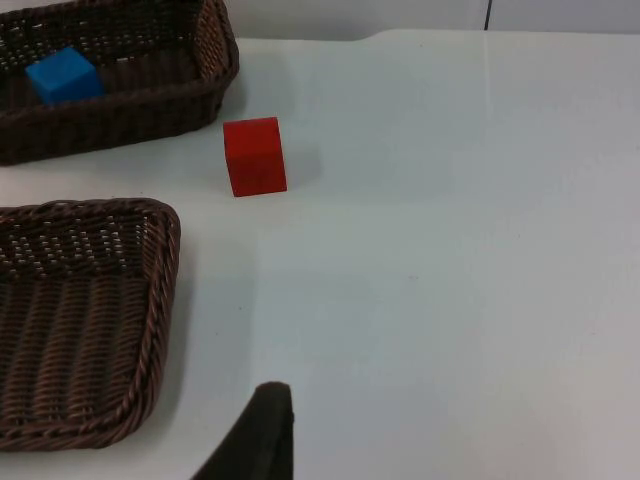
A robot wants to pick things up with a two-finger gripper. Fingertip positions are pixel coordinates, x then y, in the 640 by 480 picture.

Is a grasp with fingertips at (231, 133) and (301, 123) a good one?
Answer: No

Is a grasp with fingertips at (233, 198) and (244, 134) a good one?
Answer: Yes

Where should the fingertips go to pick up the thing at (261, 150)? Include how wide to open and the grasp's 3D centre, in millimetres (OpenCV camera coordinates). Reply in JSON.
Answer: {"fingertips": [[217, 167], [294, 158]], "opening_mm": 71, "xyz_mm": [-57, -87, 559]}

